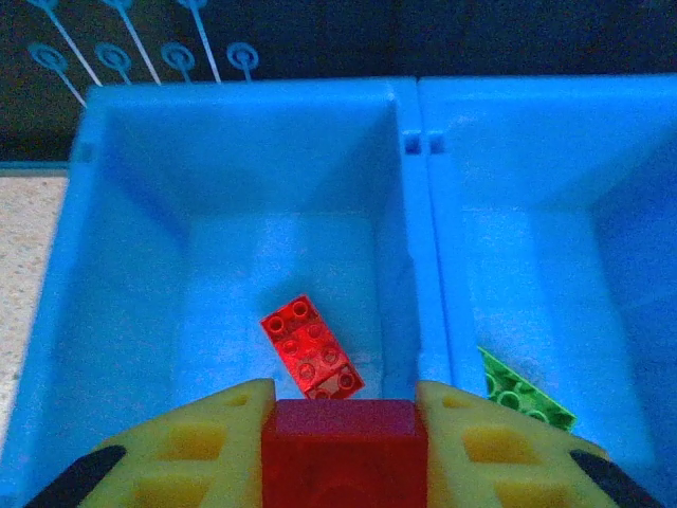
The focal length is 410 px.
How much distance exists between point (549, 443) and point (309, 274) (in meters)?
0.212

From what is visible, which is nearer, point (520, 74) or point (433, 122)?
point (433, 122)

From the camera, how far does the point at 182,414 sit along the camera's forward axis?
0.240 ft

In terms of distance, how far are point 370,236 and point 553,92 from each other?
133 mm

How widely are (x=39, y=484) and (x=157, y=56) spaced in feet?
0.693

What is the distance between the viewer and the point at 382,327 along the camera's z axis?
251 mm

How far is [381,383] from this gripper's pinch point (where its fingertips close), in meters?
0.157

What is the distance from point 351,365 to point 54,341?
5.45 inches

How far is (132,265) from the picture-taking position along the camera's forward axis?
20.3 centimetres

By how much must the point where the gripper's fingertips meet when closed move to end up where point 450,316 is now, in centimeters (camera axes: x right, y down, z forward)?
(3.9, -1.1, 5.7)

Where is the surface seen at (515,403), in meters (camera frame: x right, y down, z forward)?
(0.096, 0.081, 0.221)

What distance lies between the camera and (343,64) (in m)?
0.237

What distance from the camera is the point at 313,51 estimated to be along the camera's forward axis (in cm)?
22.9

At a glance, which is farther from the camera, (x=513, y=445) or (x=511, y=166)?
(x=511, y=166)

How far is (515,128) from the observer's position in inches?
8.05

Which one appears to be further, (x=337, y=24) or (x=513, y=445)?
(x=337, y=24)

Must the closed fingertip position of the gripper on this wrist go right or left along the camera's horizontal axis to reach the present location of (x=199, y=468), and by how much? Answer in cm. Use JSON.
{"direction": "left", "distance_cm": 2.1}

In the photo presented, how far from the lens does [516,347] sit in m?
0.253

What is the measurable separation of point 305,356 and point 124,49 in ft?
0.651

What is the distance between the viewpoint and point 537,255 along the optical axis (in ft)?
0.900

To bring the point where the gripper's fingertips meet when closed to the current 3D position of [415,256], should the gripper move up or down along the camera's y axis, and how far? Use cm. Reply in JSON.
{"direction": "up", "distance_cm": 3.3}

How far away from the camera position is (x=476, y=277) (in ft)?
0.882

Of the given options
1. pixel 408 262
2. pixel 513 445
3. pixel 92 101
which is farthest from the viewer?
pixel 92 101

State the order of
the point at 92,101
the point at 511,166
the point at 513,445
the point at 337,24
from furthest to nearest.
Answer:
1. the point at 511,166
2. the point at 337,24
3. the point at 92,101
4. the point at 513,445

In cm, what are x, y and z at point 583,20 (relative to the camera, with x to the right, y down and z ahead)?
(12.7, -12.1, 21.1)

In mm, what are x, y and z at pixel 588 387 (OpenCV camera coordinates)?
(150, 80, 244)

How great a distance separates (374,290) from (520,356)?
0.098 meters
